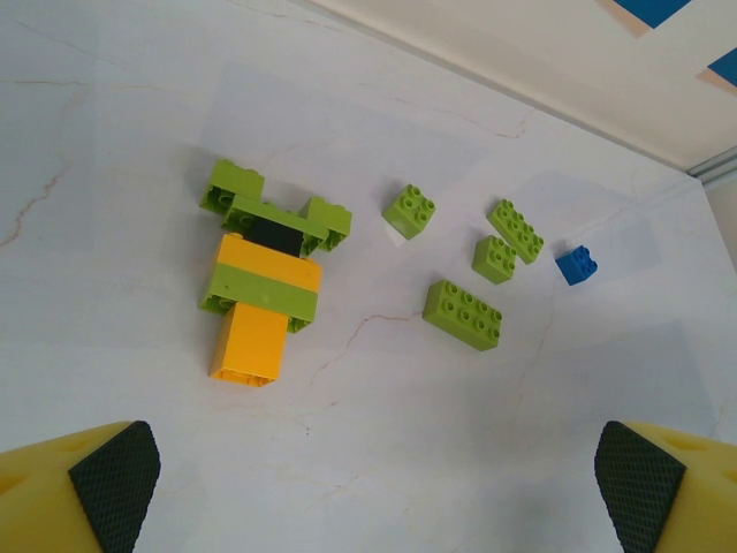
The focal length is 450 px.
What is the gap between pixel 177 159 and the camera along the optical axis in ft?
0.969

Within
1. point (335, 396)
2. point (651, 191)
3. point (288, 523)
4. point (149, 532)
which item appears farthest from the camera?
point (651, 191)

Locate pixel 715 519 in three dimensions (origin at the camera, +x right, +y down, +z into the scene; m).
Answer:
(0.049, 0.034, 0.063)

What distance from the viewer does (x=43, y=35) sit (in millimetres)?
278

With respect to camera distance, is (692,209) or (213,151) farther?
(692,209)

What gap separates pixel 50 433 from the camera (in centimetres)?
21.4

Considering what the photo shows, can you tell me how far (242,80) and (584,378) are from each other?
15.76 inches

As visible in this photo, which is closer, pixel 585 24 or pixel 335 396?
pixel 335 396

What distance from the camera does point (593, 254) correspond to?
0.513 meters

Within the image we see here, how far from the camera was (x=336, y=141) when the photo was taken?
0.371m

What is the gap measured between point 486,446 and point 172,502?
0.222m

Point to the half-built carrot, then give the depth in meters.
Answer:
[265,288], 0.260 meters

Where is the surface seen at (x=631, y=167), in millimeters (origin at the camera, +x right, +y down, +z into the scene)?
(376, -155, 643)

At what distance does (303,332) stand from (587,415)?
0.287 meters

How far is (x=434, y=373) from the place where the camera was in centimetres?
34.2

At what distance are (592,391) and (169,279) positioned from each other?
38.6 centimetres

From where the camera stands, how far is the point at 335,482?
0.276 m

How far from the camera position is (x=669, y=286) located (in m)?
0.582
